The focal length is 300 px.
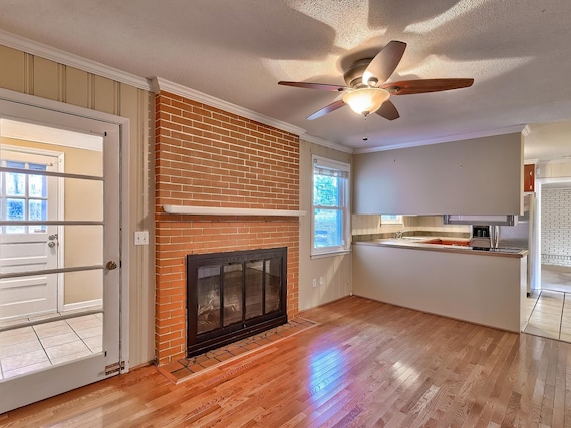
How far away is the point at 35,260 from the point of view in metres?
2.04

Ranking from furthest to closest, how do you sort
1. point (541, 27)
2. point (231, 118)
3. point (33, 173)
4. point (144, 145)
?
point (231, 118) → point (144, 145) → point (33, 173) → point (541, 27)

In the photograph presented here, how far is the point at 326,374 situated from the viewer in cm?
253

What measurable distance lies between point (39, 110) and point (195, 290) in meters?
1.82

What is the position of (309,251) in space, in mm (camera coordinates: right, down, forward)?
(334, 519, 4197)

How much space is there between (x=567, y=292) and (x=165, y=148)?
688cm

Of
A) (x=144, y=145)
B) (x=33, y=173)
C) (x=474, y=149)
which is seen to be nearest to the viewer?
(x=33, y=173)

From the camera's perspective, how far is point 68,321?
7.26ft

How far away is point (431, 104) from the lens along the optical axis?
9.57 ft

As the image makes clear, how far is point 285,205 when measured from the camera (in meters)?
3.79

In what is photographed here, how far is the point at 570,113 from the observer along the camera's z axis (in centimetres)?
305

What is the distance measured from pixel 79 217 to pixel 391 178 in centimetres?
397

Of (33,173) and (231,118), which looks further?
(231,118)

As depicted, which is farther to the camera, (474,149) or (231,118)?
(474,149)

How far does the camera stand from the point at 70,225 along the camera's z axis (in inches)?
87.5

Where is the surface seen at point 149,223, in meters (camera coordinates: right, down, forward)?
(-1.18, 0.08, 2.59)

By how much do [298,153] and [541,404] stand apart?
3.28 m

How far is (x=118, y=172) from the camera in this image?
7.94 feet

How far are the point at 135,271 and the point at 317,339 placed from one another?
6.44 feet

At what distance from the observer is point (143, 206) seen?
8.38 ft

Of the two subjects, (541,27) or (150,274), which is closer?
(541,27)

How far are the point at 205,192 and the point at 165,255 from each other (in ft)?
2.25

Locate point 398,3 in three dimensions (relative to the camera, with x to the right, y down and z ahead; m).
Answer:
(0.57, -1.07, 1.52)
